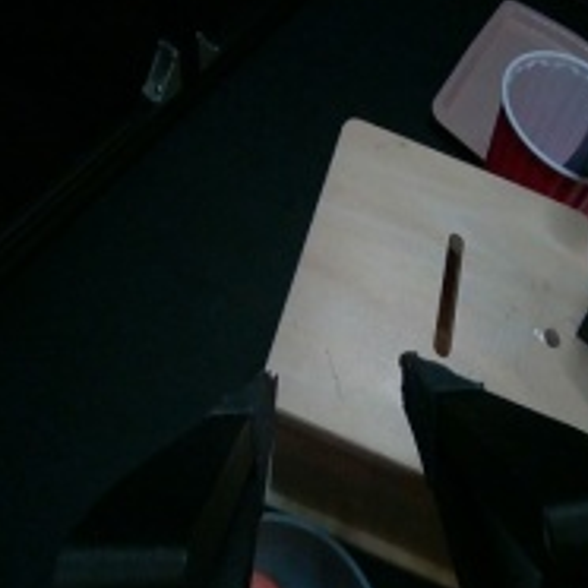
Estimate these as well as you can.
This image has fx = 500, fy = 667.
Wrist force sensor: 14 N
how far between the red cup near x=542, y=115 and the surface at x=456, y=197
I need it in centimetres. About 13.4 cm
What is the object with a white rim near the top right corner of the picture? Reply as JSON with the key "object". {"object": "cup"}
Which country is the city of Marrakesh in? Morocco
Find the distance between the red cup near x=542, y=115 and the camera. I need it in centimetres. About 33.1 cm
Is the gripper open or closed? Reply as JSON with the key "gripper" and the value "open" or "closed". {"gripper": "open"}
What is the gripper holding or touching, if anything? The gripper doesn't appear to be holding anything.
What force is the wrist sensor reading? 14 N
